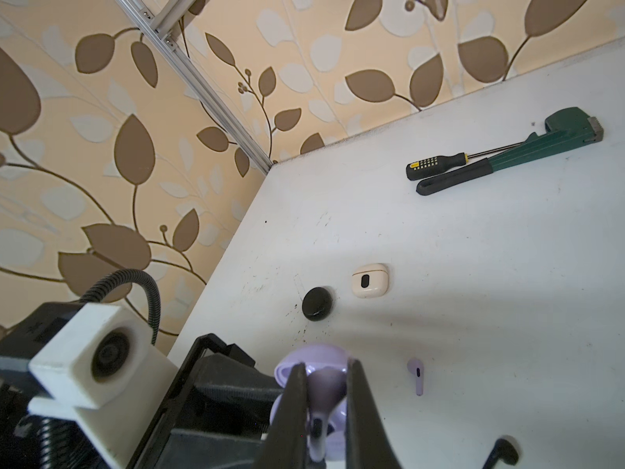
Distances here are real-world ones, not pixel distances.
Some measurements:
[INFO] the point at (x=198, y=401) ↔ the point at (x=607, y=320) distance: 334 millimetres.
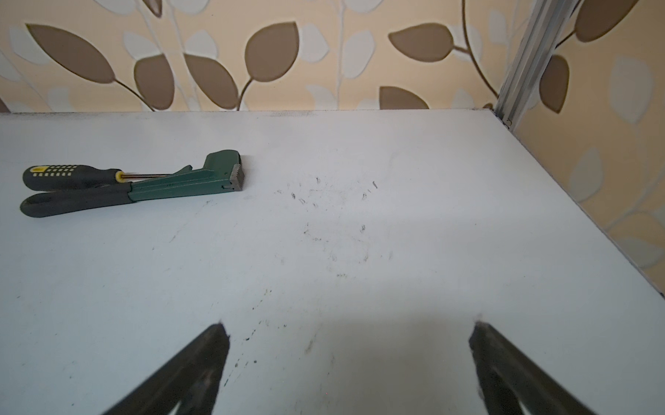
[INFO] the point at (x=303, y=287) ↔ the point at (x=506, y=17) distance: 479 millimetres.
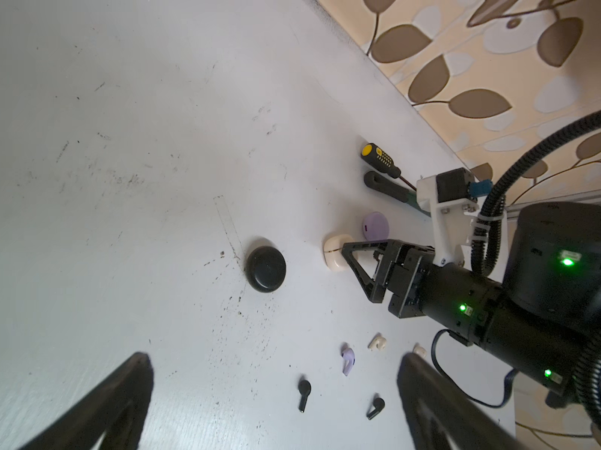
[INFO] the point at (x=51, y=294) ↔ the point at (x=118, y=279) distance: 45 millimetres.
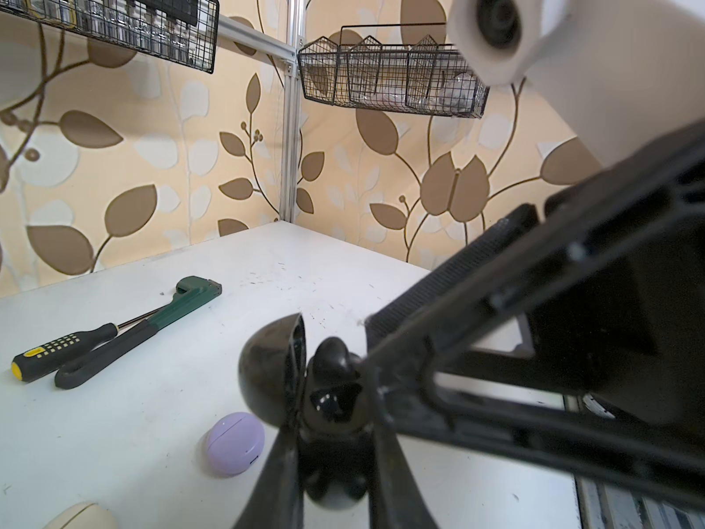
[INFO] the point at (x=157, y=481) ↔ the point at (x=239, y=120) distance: 682 millimetres.
